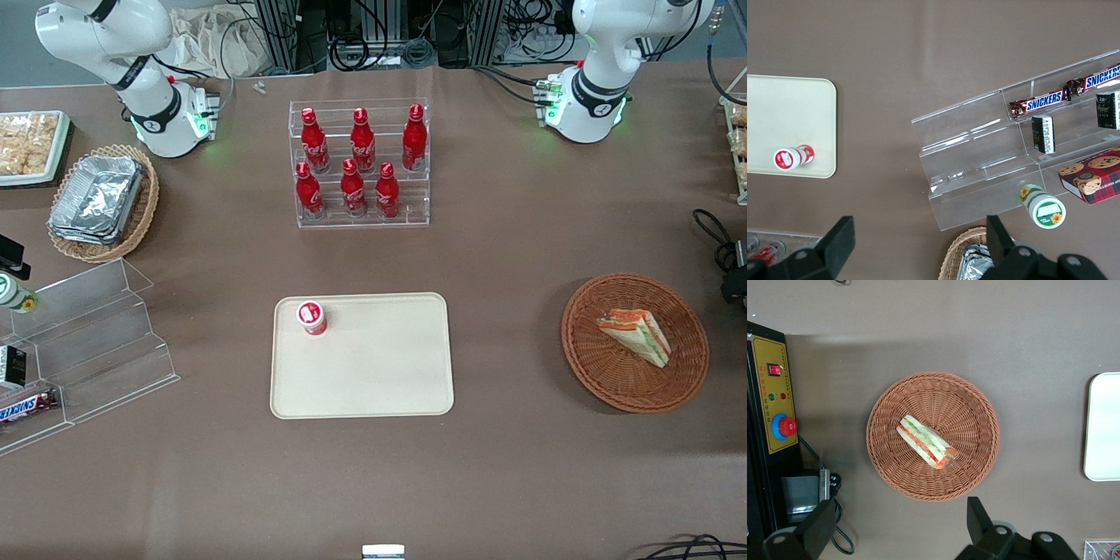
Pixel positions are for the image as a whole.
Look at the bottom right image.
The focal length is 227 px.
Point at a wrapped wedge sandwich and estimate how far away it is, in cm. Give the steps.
Position in the image: (926, 442)
Endpoints: (916, 452), (934, 431)
Apparent size = √((934 − 916)² + (452 − 431)²) = 28 px
Real size ≈ 5.7 cm
Distance = focal length × real size ÷ apparent size = 227 × 5.7 ÷ 28 = 46.2 cm
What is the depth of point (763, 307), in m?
0.509
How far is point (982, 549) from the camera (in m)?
0.088
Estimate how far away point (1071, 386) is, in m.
0.531
